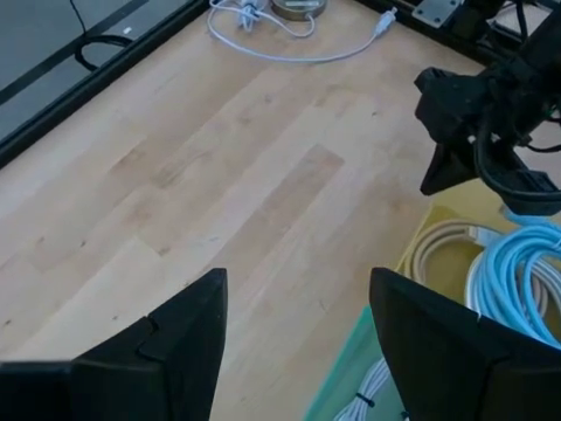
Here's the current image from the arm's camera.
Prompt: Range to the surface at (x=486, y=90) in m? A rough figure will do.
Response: Around 0.33 m.

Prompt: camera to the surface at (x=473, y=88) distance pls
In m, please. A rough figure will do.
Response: Around 0.34 m.

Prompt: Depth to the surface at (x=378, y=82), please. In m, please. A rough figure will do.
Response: Around 0.57 m.

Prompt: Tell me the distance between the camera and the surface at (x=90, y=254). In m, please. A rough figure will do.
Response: Around 0.44 m.

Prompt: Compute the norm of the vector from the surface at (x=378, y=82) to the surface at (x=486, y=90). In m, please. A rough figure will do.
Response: Around 0.26 m.

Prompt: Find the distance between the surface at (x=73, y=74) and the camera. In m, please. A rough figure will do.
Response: Around 1.62 m.

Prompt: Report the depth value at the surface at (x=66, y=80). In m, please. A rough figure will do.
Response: Around 1.60 m.

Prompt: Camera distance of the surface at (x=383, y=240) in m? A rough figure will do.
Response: Around 0.46 m.

